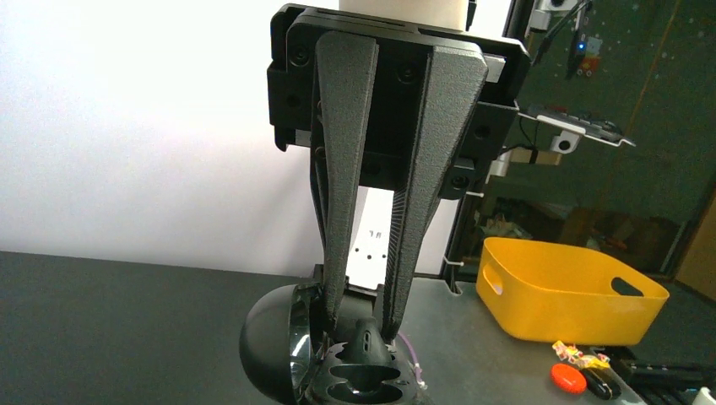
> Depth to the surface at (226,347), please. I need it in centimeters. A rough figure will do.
Approx. 52 centimeters
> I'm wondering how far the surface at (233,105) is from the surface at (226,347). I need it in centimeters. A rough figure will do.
Approx. 40 centimeters
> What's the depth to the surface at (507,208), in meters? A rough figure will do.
Approx. 2.77 meters
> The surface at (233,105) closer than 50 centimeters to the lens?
Nope
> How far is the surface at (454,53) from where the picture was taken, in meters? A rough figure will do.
Approx. 0.12 meters
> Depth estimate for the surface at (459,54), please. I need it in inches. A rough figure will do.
Approx. 5 inches
